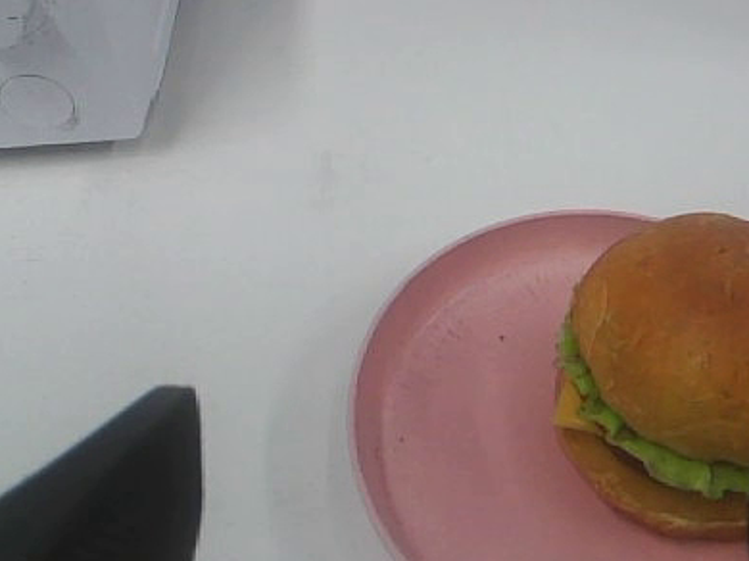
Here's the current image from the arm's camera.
<question>Whether the burger at pixel (717, 352) is to the gripper's right. (yes/no)</question>
<answer>yes</answer>
<question>how much left or right till im lined up with the round pink plate at pixel (467, 439)</question>
<answer>left: 0.004 m</answer>
<question>Compute the distance along the gripper's forward axis from the finger tips to the burger at pixel (717, 352).</question>
<answer>0.181 m</answer>
<question>How far away from the viewer does the round pink plate at pixel (467, 439) sit?</question>
<answer>0.398 m</answer>
